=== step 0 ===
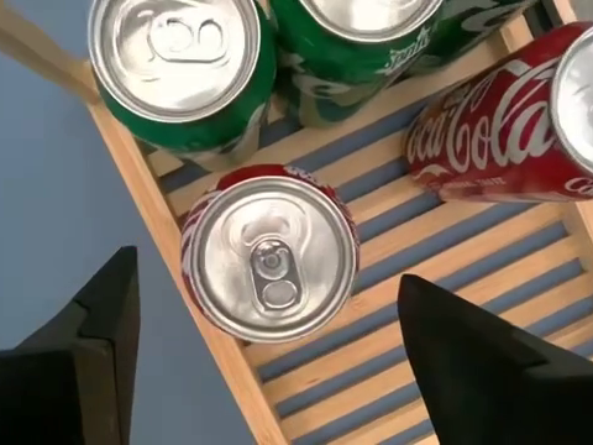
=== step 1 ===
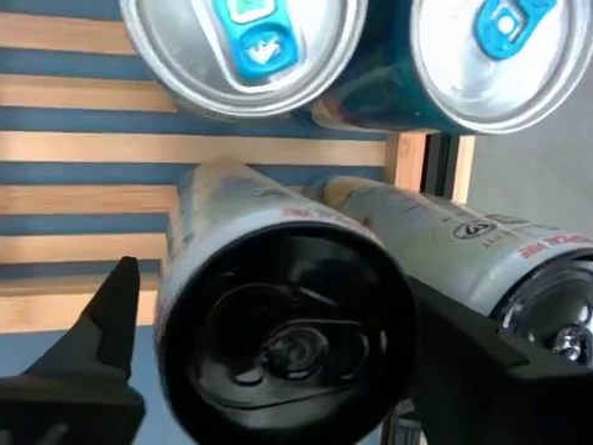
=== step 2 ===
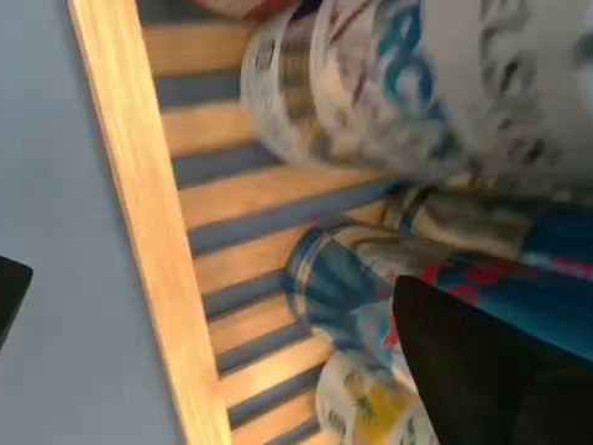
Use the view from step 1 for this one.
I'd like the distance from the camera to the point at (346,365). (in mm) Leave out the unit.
82
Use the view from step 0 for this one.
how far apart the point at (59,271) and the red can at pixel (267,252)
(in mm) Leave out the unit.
182
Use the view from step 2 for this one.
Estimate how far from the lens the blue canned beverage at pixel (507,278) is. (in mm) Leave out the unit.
113
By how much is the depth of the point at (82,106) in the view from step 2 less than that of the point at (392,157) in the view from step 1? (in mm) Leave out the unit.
103
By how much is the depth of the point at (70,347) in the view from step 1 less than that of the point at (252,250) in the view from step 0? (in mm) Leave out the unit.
59
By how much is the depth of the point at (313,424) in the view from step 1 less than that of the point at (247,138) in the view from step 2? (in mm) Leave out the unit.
62
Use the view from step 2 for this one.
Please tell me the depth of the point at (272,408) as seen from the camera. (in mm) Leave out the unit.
176
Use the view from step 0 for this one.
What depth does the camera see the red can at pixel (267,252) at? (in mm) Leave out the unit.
121
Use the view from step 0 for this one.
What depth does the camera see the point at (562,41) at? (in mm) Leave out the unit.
129
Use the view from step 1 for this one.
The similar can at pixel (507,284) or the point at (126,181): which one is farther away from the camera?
point at (126,181)
